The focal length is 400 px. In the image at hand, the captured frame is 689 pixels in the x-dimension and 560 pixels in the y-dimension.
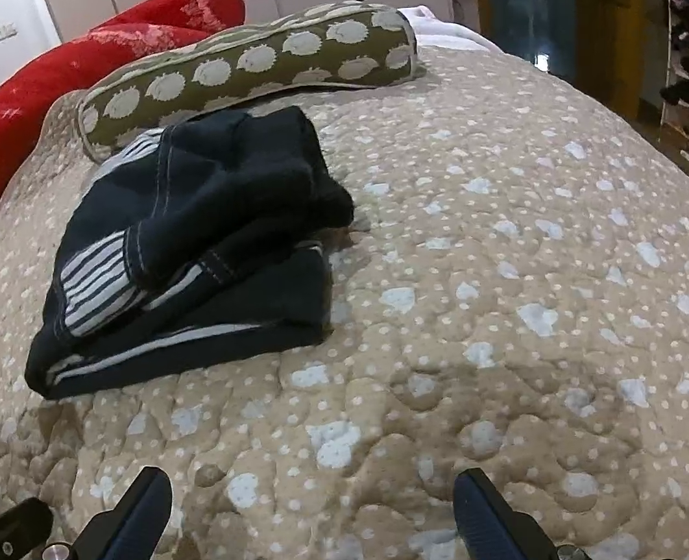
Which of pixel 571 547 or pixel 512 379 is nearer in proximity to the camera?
pixel 571 547

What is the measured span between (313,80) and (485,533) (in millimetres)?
446

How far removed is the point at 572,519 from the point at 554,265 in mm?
114

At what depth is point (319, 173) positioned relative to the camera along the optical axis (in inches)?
7.25

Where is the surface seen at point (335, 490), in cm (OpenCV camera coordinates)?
(-0.2, 6.3, 10.9)

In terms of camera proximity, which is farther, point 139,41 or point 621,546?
point 139,41

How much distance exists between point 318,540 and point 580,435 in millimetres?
92

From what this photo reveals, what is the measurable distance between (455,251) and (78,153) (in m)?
0.61

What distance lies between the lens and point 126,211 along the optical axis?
0.560 feet

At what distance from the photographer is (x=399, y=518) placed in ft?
0.33

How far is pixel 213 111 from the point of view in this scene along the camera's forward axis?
41.7cm

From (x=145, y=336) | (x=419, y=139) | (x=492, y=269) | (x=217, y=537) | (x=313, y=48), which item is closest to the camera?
(x=217, y=537)

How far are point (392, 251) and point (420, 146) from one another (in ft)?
0.41

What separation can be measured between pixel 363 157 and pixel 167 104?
0.815 feet

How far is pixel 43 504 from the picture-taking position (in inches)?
4.27

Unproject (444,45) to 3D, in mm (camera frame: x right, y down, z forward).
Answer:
(202, -479, 683)

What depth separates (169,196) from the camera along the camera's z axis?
0.18 meters

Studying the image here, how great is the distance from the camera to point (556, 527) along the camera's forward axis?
0.288 ft

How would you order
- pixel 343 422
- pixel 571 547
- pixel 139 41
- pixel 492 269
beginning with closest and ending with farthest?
pixel 571 547
pixel 343 422
pixel 492 269
pixel 139 41

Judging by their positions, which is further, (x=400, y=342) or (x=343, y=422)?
(x=400, y=342)

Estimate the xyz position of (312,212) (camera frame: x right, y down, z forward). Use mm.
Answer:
(-13, -29, 170)

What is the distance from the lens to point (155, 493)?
0.287 feet

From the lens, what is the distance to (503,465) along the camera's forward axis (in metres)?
0.11
